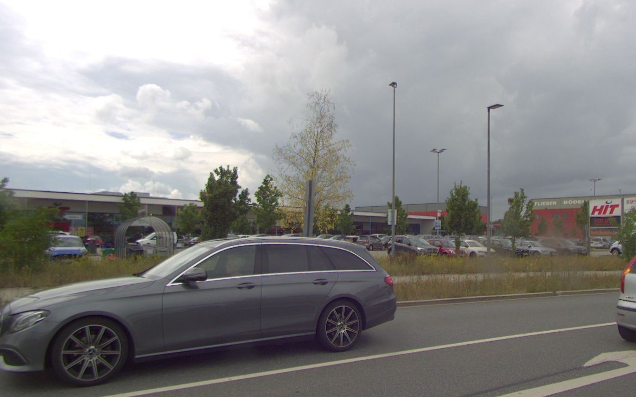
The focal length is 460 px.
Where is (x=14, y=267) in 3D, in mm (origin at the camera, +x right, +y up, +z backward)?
(-8421, -1858, -12958)

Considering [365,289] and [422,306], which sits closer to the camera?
[365,289]

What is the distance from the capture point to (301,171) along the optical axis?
18.7 m

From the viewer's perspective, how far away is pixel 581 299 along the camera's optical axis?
11.3 m

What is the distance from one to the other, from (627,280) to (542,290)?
23.3ft

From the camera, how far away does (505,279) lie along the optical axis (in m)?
14.7

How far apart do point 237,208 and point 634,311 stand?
1832 centimetres

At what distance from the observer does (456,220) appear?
29.4 m

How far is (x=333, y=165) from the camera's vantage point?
59.7 feet

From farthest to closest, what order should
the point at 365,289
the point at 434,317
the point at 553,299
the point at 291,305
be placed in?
1. the point at 553,299
2. the point at 434,317
3. the point at 365,289
4. the point at 291,305

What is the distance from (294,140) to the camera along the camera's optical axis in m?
18.2

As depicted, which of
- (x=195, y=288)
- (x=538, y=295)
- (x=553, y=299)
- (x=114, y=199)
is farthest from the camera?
(x=114, y=199)

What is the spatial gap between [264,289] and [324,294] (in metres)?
0.79

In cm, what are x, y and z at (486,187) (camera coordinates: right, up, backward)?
(751, 48, -2017)

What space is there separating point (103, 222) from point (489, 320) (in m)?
64.2

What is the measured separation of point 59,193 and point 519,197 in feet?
168

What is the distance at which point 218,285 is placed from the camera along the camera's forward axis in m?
5.33

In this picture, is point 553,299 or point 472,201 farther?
point 472,201

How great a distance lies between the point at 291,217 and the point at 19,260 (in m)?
8.68

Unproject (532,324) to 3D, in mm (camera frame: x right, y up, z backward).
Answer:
(3743, -2099, -7673)

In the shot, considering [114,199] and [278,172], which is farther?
[114,199]

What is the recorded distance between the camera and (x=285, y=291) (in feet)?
18.3

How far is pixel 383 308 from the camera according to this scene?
630cm
